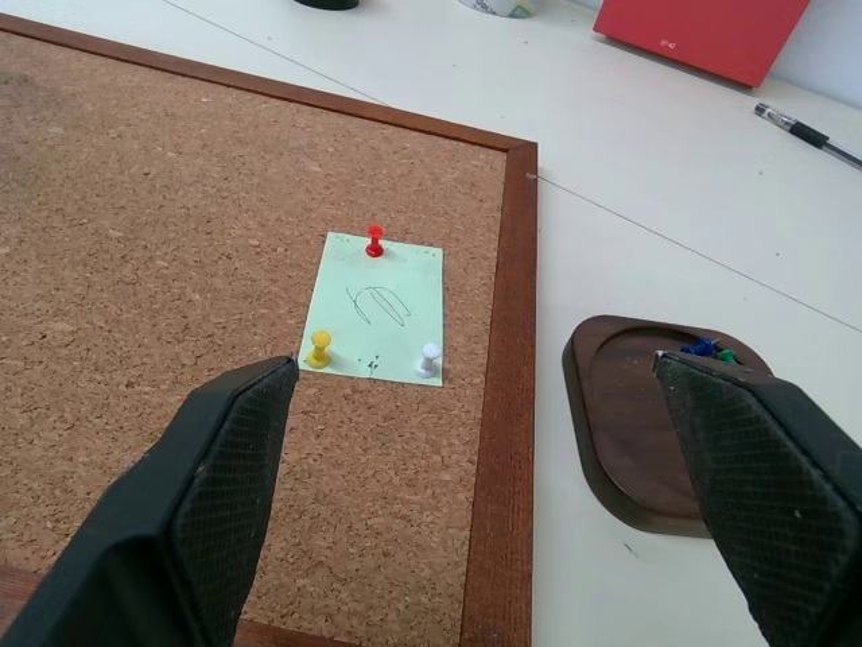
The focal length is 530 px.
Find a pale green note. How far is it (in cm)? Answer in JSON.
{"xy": [379, 306], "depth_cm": 20.0}
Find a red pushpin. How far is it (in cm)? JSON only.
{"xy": [375, 250], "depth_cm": 22.0}
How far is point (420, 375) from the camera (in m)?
0.182
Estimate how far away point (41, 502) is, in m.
0.133
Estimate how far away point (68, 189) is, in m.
0.215
